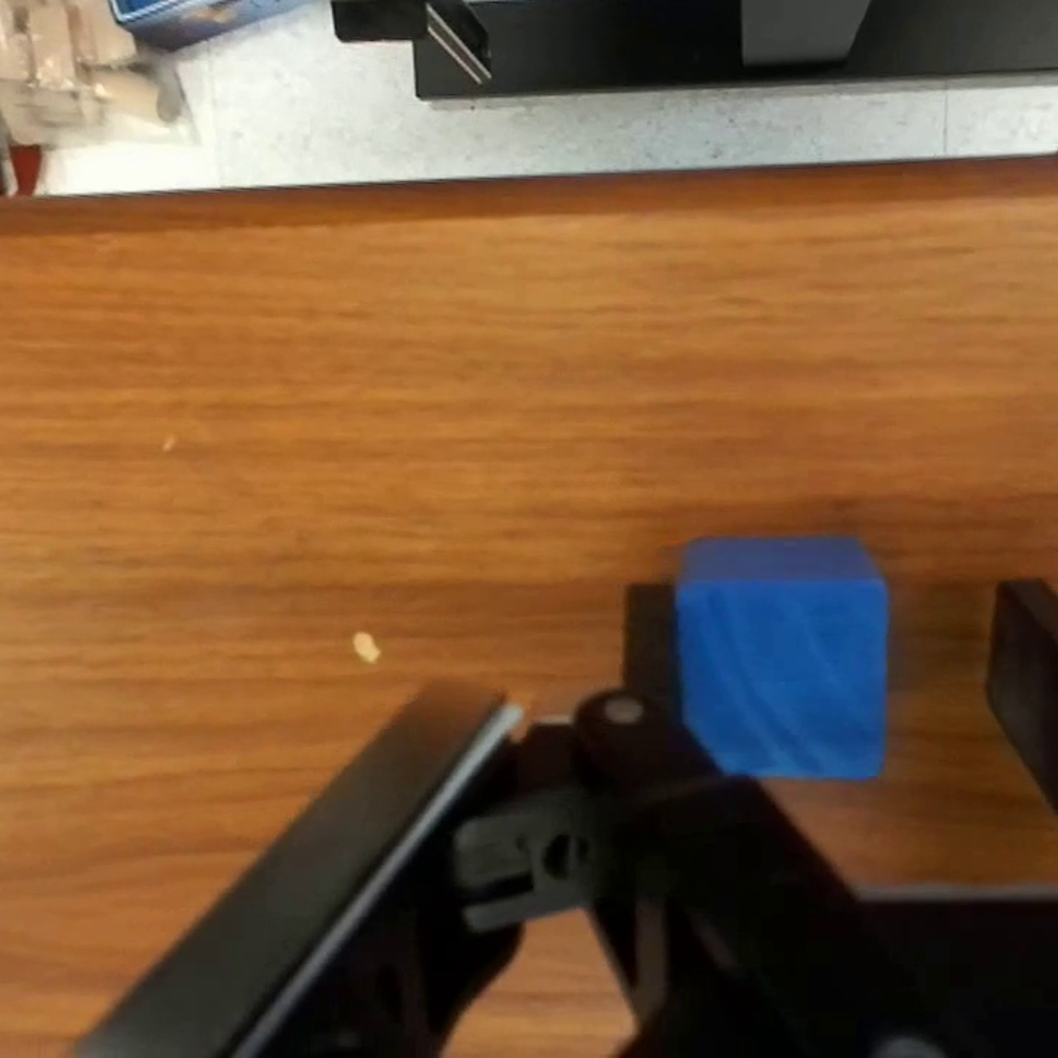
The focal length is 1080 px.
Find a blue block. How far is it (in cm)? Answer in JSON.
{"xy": [781, 600], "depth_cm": 15.4}
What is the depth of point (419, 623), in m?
0.189
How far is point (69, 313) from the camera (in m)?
0.183
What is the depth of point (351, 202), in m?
0.178
